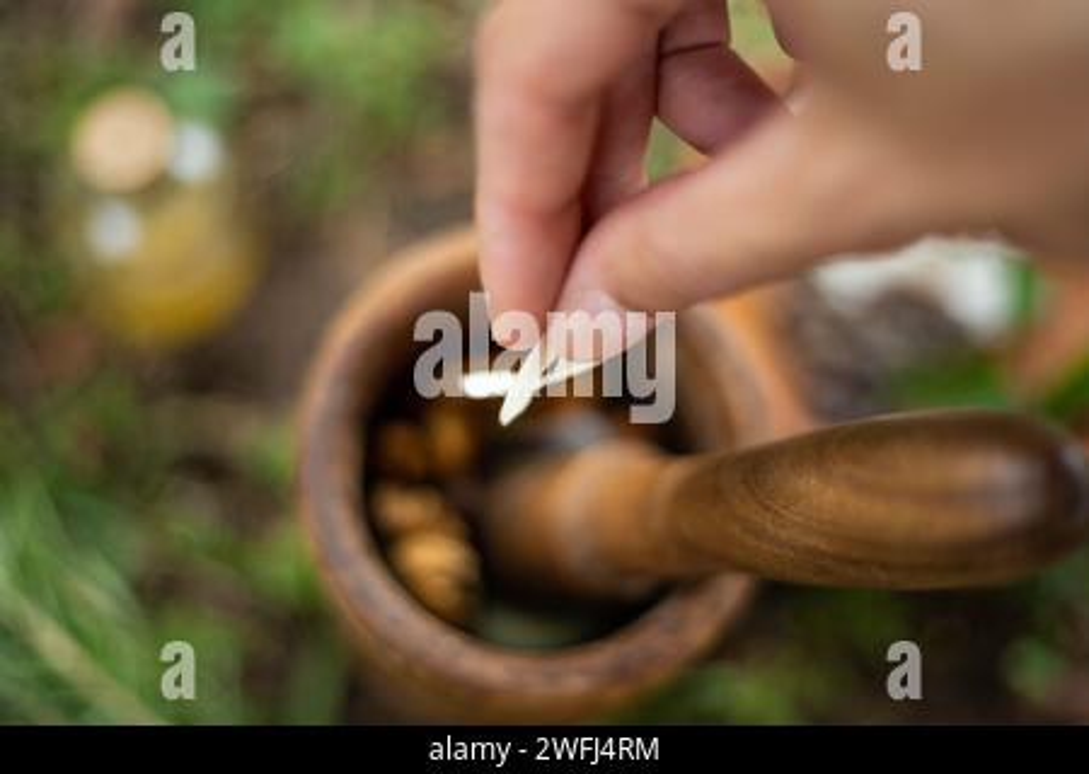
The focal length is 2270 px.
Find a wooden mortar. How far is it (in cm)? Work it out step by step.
Position in the image: (436, 644)
Endpoints: (330, 334), (649, 688)
Size in pixels = √((649 - 330)² + (688 - 334)²) = 477 px
Real size ≈ 10.5 cm
Depth = focal length × real size / size in pixels = 2270 × 10.5 / 477 = 50.0 cm
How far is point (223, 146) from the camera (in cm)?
69.0
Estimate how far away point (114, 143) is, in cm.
62.9
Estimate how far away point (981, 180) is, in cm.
34.1
